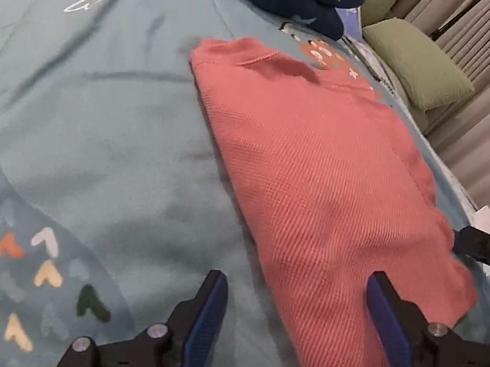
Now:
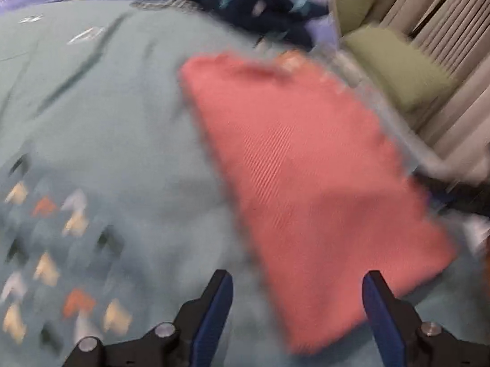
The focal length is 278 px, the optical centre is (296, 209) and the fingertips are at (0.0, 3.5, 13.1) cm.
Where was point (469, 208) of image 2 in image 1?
out of view
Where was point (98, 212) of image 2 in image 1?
[75, 246]
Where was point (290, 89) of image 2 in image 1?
[318, 87]
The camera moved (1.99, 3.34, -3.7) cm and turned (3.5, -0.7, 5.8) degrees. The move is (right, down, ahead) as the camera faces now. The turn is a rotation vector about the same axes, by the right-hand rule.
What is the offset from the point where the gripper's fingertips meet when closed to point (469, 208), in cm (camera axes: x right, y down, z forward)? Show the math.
Same point in image 1: out of view, so can't triangulate
Depth ≈ 20.9 cm
Right of the camera ≈ 15.2 cm
Down from the camera ≈ -0.1 cm
From the fingertips = (right, down, depth) - fingertips = (15.2, -0.1, 20.9) - (0.0, 3.5, 13.1) = (15.2, -3.6, 7.8) cm
Between the fingers? no
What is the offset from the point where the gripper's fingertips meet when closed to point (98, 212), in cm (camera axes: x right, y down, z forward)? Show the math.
Same point in image 1: (75, 246)
Lens distortion: too large to triangulate
Depth ≈ 12.4 cm
Right of the camera ≈ -10.9 cm
Down from the camera ≈ 0.1 cm
From the fingertips = (right, down, depth) - fingertips = (-10.9, 0.1, 12.4) - (0.0, 3.5, 13.1) = (-10.9, -3.4, -0.7) cm
Between the fingers? no
